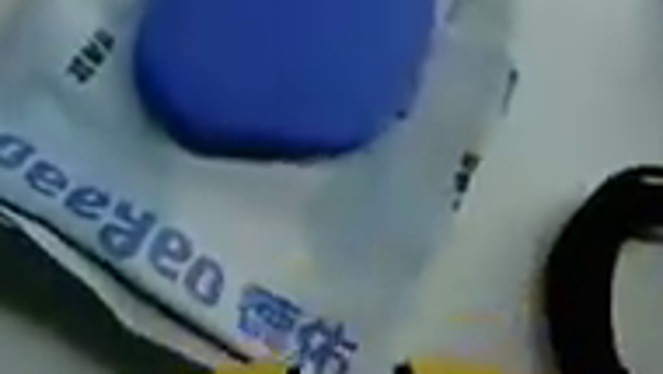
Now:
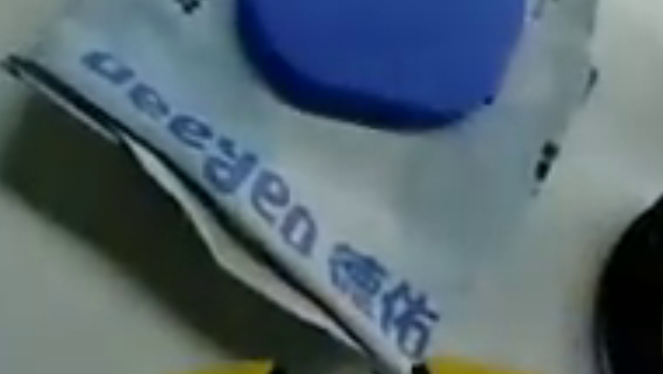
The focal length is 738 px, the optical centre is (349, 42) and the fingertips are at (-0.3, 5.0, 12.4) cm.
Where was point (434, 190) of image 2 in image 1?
[348, 217]
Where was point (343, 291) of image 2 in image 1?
[254, 335]
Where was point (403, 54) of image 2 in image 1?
[307, 85]
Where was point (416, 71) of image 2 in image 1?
[322, 100]
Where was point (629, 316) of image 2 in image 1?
[574, 309]
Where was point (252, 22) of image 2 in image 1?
[150, 78]
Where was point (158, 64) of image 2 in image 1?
[58, 136]
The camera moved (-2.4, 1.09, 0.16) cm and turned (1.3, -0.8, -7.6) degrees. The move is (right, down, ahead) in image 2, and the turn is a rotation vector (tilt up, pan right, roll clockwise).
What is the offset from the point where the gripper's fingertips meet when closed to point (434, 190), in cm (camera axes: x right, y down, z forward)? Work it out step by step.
Same point in image 1: (348, 217)
Lens distortion: small
With the camera's turn undone = (348, 217) rotated by (-1.3, 0.8, 7.6) degrees = (334, 234)
Disparity in x = 334 - 434 = -100 px
Pixels from centre = 334 - 349 = -15 px
Depth = (focal length * move right - pixels from centre * move ahead) / disparity = (738 * (-2.4) - (-15) * 0.16) / (-100) = (-1771.2 - (-2.4)) / (-100) = -1768.8 / (-100) = 17.7 cm
Right of the camera = (x - centre x) * depth / focal length = (434 - 349) * 17.7 / 738 = 2.0 cm
Down from the camera = (y - centre y) * depth / focal length = (190 - 42) * 17.7 / 738 = 3.5 cm
From the fingertips = (right, down, depth) - fingertips = (2.0, 3.5, 17.7) - (-0.3, 5.0, 12.4) = (2.3, -1.5, 5.3) cm
Is that point where the fingertips would close? no
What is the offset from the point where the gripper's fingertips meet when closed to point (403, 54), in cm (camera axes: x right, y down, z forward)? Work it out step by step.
Same point in image 1: (307, 85)
Lens distortion: small
With the camera's turn undone = (307, 85) rotated by (-1.3, 0.8, 7.6) degrees = (311, 96)
Disparity in x = 311 - 403 = -92 px
Pixels from centre = 311 - 349 = -38 px
Depth = (focal length * move right - pixels from centre * move ahead) / disparity = (738 * (-2.4) - (-38) * 0.16) / (-92) = (-1771.2 - (-6.08)) / (-92) = -1765.12 / (-92) = 19.2 cm
Right of the camera = (x - centre x) * depth / focal length = (403 - 349) * 19.2 / 738 = 1.4 cm
Down from the camera = (y - centre y) * depth / focal length = (54 - 42) * 19.2 / 738 = 0.3 cm
From the fingertips = (right, down, depth) - fingertips = (1.4, 0.3, 19.2) - (-0.3, 5.0, 12.4) = (1.7, -4.7, 6.8) cm
Is that point where the fingertips would close? no
